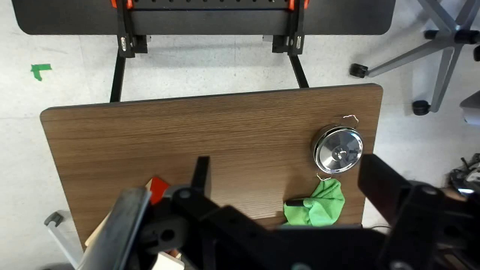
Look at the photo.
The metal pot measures ten centimetres across.
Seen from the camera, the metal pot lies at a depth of fifty-three centimetres.
